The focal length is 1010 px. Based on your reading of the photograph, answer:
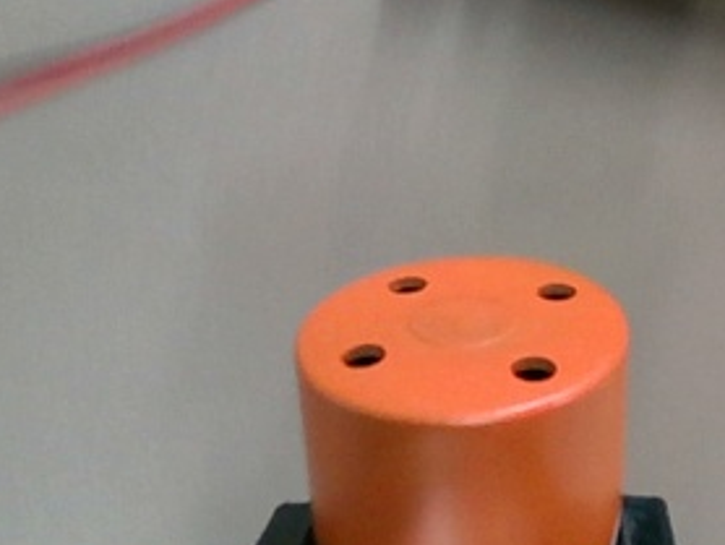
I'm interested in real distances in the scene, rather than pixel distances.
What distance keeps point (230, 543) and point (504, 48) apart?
164 millimetres

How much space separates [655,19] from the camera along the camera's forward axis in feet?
0.926

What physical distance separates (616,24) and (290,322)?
0.417 feet

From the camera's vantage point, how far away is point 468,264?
157 millimetres

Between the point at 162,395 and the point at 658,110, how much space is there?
16.4 centimetres

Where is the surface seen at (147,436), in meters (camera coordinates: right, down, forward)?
(-0.059, 0.045, 0.303)

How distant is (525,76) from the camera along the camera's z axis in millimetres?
285

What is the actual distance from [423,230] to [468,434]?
17.7cm

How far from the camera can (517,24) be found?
282 millimetres

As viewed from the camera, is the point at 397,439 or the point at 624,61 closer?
the point at 397,439

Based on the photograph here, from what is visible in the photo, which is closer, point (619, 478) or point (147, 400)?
point (619, 478)

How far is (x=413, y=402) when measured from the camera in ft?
0.402

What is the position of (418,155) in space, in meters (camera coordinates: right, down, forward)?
(0.016, -0.034, 0.289)

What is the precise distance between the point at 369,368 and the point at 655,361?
0.639 feet

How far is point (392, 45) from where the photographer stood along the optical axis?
282mm

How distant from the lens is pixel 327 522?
139mm

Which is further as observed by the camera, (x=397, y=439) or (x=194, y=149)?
(x=194, y=149)

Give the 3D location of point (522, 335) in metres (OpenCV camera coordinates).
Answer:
(0.022, 0.008, 0.135)

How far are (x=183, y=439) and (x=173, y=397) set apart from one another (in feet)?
0.041

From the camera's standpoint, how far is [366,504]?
5.11 inches

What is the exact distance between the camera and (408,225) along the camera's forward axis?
0.293 meters
